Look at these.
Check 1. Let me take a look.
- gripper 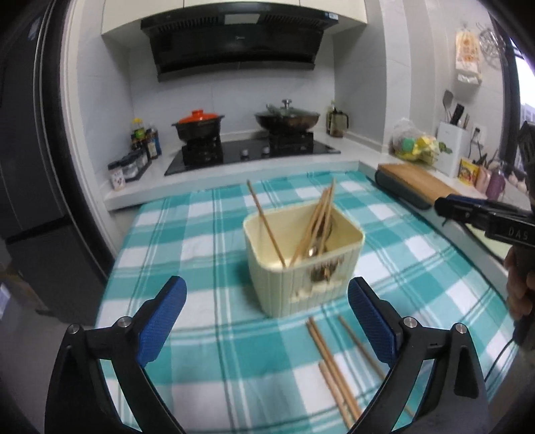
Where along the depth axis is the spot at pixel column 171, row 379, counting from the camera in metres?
about 0.209 m
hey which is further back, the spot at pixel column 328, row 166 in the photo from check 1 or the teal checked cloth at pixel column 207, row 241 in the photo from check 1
the spot at pixel column 328, row 166 in the photo from check 1
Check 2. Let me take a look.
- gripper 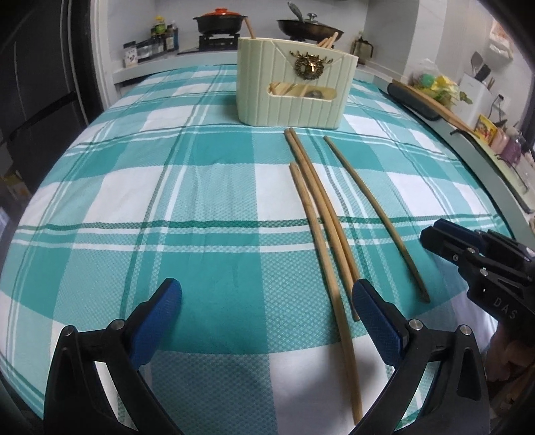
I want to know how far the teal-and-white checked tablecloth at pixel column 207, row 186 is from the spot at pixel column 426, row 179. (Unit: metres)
about 0.298 m
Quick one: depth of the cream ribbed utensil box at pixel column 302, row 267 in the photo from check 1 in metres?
about 0.242 m
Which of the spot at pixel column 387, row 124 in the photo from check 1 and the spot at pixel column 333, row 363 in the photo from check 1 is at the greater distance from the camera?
the spot at pixel column 387, row 124 in the photo from check 1
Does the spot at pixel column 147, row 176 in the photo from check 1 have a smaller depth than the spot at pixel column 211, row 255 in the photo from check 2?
no
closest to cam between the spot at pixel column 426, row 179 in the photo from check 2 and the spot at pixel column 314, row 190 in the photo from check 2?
the spot at pixel column 314, row 190 in the photo from check 2
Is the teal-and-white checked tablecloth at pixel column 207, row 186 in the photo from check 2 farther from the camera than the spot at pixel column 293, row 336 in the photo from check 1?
no
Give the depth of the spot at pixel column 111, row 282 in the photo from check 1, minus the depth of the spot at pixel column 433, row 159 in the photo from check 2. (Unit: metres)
0.067 m
